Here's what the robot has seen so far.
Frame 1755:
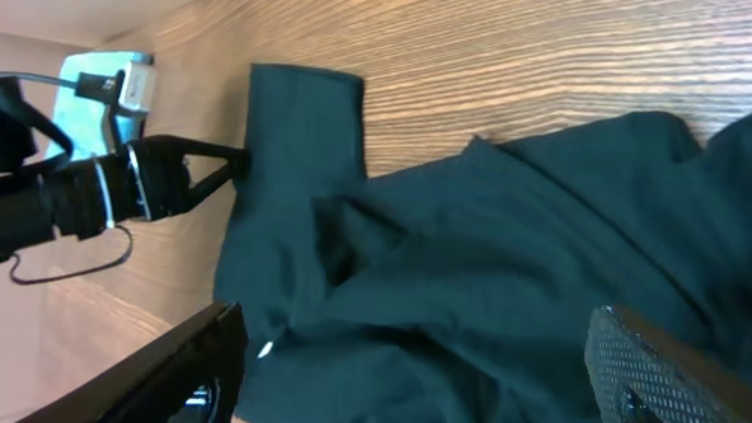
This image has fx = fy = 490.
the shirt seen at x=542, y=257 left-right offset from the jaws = Right 7 centimetres
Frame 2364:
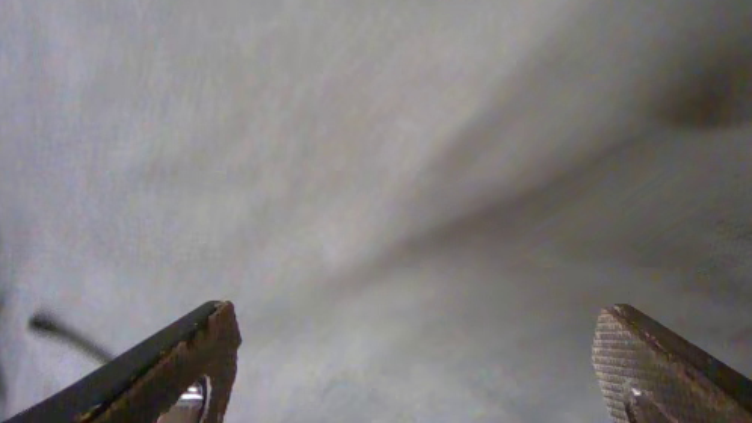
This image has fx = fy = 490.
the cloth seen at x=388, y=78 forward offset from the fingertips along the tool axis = 9 centimetres
